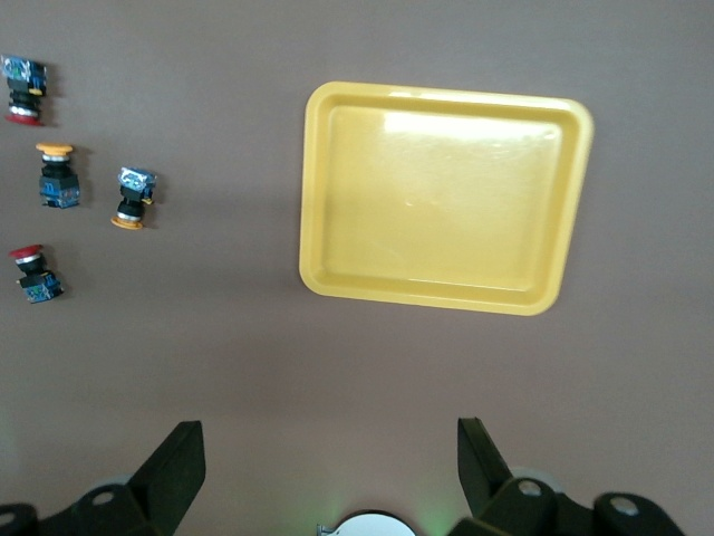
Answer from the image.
Query: Find the true width of the yellow tray. (in millimetres) Return JSON.
Result: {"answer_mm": 334}
Query: Checking: how far is the yellow tray from my camera right now, in millimetres? Return JSON.
Result: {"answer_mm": 567}
Query: So how far is the orange-yellow buttons at (52, 173) from the yellow tray at (424, 293), in millimetres? Return JSON.
Result: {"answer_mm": 504}
